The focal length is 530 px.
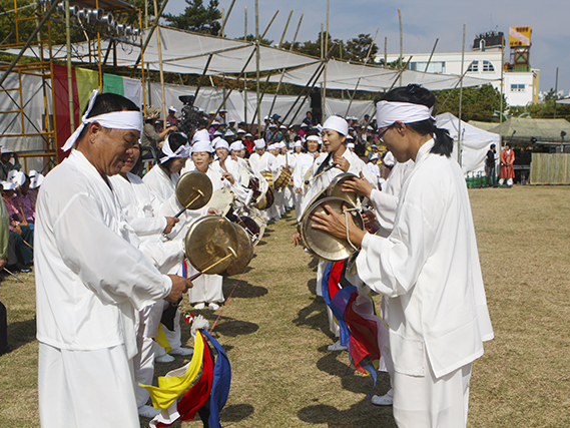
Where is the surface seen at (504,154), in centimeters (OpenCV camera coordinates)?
(1070, -288, 2574)

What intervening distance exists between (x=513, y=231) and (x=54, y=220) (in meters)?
12.2

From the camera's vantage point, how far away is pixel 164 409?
9.69ft

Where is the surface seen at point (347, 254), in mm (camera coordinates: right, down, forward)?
(345, 223, 2937)

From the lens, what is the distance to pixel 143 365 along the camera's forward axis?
4.11 m

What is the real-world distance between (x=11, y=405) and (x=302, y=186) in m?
8.37

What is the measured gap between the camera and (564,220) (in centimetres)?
1419

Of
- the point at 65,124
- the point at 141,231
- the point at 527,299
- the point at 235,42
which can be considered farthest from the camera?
the point at 235,42

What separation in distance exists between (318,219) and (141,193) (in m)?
2.91

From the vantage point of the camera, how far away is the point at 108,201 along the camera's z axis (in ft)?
8.37

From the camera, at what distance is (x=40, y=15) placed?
9.87m

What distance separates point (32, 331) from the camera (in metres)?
6.06

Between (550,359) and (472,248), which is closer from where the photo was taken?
(472,248)

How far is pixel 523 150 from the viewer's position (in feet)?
94.1

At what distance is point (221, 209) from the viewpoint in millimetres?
6548

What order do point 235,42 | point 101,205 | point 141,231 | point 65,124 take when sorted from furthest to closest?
point 235,42, point 65,124, point 141,231, point 101,205

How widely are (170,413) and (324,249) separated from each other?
1.27 m

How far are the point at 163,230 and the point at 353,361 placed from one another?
6.67 feet

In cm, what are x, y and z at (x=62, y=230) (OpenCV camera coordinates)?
(-96, 7, 229)

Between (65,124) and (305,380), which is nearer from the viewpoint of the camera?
(305,380)

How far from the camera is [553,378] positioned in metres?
4.56

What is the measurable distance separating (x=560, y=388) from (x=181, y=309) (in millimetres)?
4546
